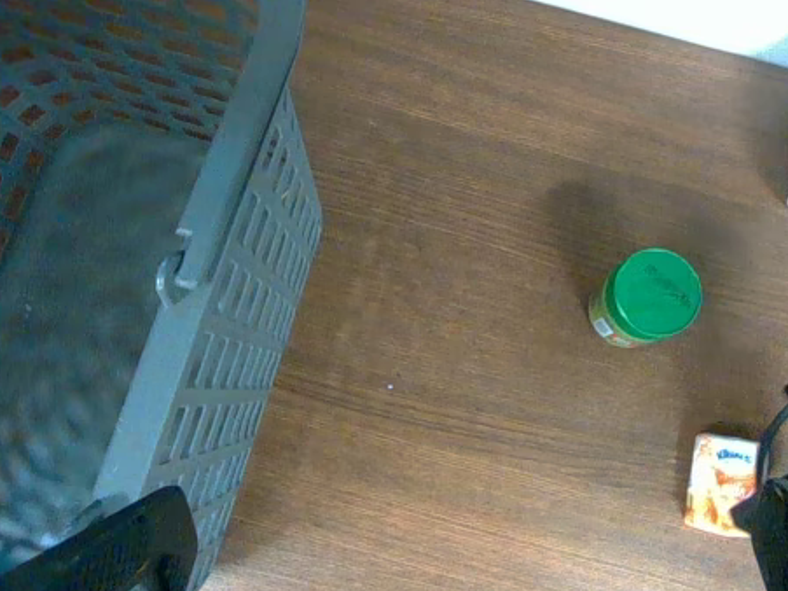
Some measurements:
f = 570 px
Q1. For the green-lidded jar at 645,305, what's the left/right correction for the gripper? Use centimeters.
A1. I'd say 12.3 centimeters to the right.

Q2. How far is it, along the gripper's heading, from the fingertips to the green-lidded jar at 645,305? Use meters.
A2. About 0.310 meters, forward only.

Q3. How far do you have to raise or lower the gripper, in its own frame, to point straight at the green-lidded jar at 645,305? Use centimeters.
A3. It's 10.6 centimeters down.

